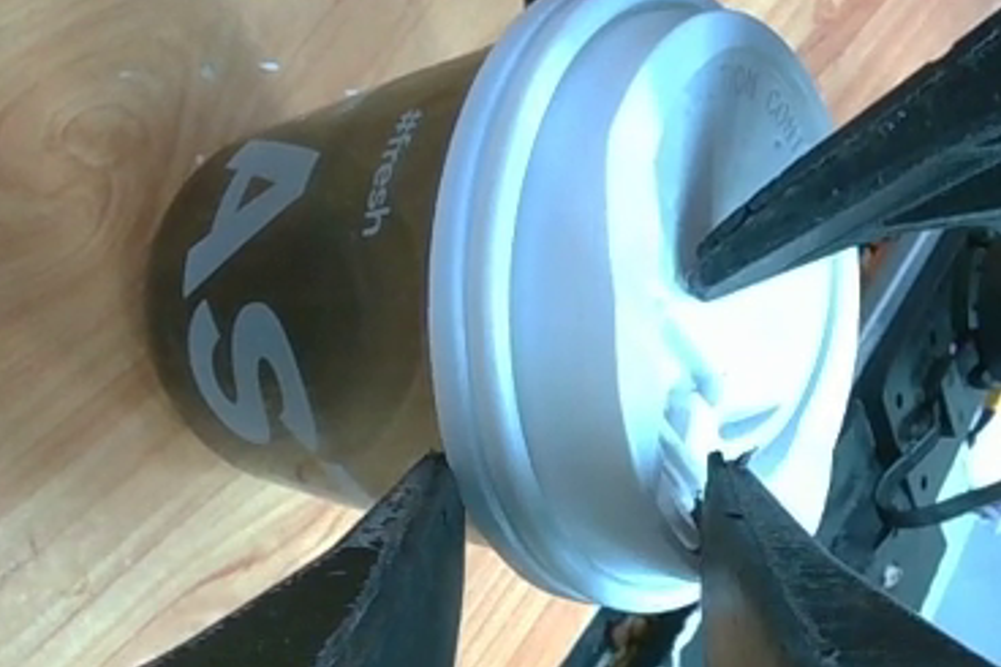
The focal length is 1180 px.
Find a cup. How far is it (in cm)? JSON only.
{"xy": [422, 300], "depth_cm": 14.6}
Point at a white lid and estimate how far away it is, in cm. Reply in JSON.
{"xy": [646, 110], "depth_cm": 14.0}
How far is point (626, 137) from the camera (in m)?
0.137
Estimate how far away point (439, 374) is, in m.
0.134
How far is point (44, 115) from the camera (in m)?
0.191
